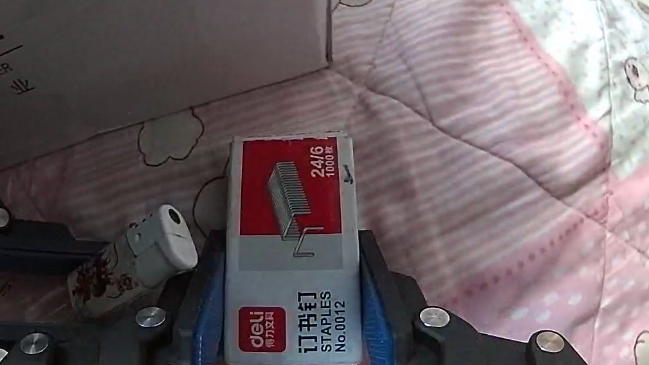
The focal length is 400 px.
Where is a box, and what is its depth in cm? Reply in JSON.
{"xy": [291, 251], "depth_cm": 10.7}
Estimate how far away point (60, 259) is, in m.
0.108
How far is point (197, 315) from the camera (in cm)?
8.0
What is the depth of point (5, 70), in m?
0.103
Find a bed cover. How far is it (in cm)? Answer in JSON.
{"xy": [580, 144], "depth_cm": 13.1}
